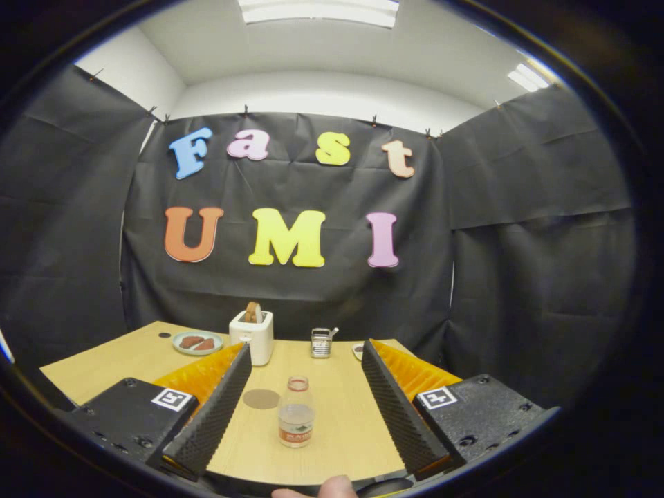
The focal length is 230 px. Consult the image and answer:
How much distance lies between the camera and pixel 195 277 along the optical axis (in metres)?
0.947

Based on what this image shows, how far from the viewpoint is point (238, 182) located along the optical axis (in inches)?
41.70

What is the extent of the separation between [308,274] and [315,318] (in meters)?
0.236

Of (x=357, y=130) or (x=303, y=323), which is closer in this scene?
(x=303, y=323)

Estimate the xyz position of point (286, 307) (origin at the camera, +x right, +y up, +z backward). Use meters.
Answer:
(-0.203, -0.302, -0.974)

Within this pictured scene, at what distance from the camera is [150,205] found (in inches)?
38.10

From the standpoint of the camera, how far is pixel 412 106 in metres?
1.319

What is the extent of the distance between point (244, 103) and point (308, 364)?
5.824 ft

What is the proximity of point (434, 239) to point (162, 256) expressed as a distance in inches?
56.04

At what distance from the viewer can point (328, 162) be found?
1.134 meters

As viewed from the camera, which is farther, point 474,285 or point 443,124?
point 443,124

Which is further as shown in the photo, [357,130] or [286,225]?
[357,130]

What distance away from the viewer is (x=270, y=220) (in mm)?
1046

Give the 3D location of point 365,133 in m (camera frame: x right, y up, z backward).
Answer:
(0.222, 0.794, -1.195)

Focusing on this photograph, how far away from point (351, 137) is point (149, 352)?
5.066 feet

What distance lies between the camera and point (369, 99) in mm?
1294

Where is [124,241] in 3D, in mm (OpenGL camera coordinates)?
(-1169, 71, -889)

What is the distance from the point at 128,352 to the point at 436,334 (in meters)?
1.413

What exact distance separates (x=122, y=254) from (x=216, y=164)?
0.816 metres

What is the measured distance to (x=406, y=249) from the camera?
1096mm

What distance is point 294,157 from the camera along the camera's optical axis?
1114 mm
